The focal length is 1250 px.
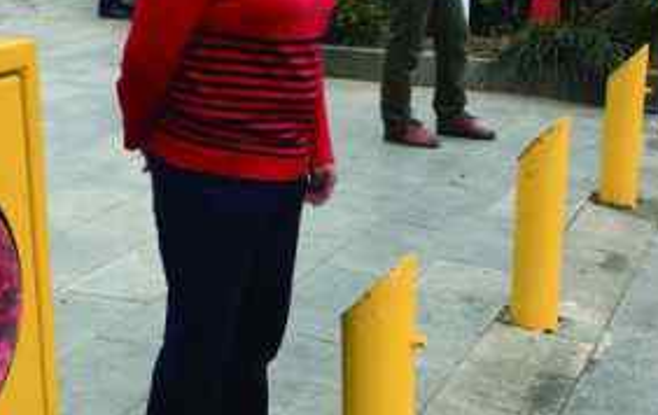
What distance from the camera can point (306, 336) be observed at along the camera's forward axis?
13.7 feet

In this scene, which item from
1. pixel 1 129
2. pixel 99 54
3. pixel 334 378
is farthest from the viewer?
pixel 99 54

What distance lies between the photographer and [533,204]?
13.5ft

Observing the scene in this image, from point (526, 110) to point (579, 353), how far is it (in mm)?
3900

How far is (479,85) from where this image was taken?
8407 mm

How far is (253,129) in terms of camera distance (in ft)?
8.14

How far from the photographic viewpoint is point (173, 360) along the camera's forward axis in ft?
8.61

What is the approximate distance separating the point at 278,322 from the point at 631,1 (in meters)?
6.08

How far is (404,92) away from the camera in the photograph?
6682 mm

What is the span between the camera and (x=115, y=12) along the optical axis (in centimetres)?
1087

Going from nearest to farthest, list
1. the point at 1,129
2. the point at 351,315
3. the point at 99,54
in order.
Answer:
1. the point at 1,129
2. the point at 351,315
3. the point at 99,54

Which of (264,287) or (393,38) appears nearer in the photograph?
(264,287)

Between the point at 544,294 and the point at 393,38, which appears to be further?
the point at 393,38

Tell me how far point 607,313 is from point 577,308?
108mm

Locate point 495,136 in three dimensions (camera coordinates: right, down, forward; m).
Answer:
(0.94, -0.40, 7.06)

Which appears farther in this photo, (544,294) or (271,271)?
(544,294)

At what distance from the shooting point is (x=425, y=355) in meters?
4.04

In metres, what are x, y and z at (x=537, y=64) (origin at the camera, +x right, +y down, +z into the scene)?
(1.35, -0.93, 8.14)

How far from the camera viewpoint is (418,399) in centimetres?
371

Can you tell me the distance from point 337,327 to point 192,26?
2.04 metres

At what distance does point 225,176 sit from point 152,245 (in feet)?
8.57

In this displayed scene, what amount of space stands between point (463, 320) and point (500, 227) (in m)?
1.16

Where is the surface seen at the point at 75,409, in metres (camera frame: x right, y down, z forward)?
(-0.73, 0.58, 3.57)
